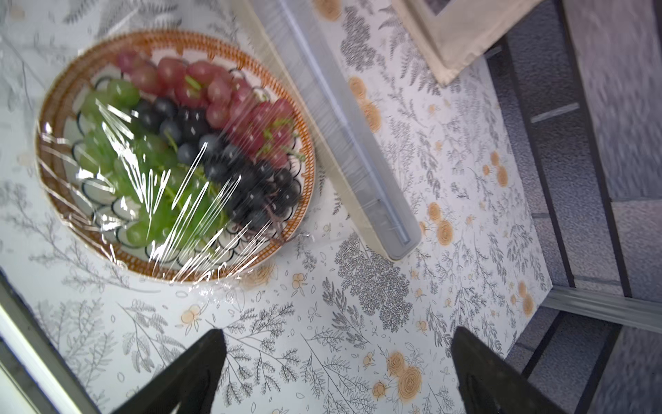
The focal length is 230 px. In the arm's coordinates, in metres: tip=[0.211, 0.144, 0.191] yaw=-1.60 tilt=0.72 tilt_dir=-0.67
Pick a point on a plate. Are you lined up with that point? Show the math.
Plate: pixel (93, 212)
Where the gripper would land, going straight down: (259, 272)
Offset right in the picture ≈ -0.129 m
Offset up in the picture ≈ 0.055 m
Picture right, in the arm's axes = (cos(yaw), sin(yaw)) = (cos(-1.60), sin(-1.60)) = (-0.029, -1.000)
Picture up, in the arm's axes = (-sin(yaw), cos(yaw)) = (1.000, -0.029)
Move = offset right × picture right + offset up × picture up = -0.129 × (-0.029, -1.000) + 0.055 × (1.000, -0.029) = (0.059, 0.127) m
Goal = tip + move = (0.211, 0.144) + (0.059, 0.127) = (0.270, 0.271) m
Distance to move = √(0.059² + 0.127²) = 0.140 m
Lined up (within 0.02 m)? 0.140 ≥ 0.02, so no
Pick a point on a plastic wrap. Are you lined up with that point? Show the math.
Plastic wrap: pixel (176, 153)
Where the gripper would land, going straight down: (259, 272)
Offset right in the picture ≈ -0.078 m
Offset up in the picture ≈ 0.103 m
Picture right, in the arm's axes = (cos(yaw), sin(yaw)) = (cos(-1.60), sin(-1.60)) = (-0.029, -1.000)
Picture up, in the arm's axes = (-sin(yaw), cos(yaw)) = (1.000, -0.029)
Move = offset right × picture right + offset up × picture up = -0.078 × (-0.029, -1.000) + 0.103 × (1.000, -0.029) = (0.105, 0.075) m
Goal = tip + move = (0.211, 0.144) + (0.105, 0.075) = (0.316, 0.219) m
Distance to move = √(0.105² + 0.075²) = 0.129 m
Lined up (within 0.02 m)? 0.129 ≥ 0.02, so no
